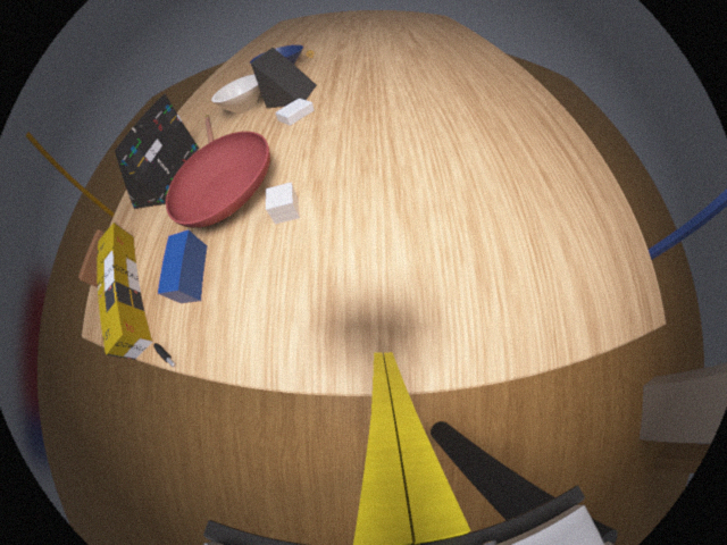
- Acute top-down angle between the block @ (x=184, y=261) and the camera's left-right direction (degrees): 82
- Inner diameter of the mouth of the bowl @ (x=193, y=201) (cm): 12.8
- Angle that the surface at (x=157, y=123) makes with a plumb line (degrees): 0
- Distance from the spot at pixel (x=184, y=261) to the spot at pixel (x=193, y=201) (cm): 10.1
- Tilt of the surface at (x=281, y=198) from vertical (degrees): 90
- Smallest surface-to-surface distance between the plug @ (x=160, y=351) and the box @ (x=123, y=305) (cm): 1.0
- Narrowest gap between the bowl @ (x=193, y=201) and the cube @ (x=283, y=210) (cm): 1.1
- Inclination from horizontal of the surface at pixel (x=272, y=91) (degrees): 90
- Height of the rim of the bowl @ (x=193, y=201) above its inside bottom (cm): 3.0
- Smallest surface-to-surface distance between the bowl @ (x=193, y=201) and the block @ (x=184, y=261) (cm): 0.6
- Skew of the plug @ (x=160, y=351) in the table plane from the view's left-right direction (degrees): 25
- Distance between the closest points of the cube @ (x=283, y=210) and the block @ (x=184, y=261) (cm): 7.8
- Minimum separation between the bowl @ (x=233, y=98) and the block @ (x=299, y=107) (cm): 6.8
